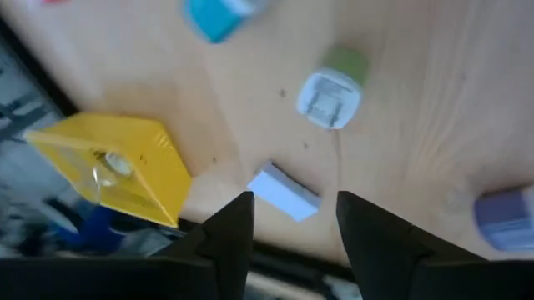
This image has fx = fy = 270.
fingertip-to-small pale-blue block at (284,192) distance	148 mm
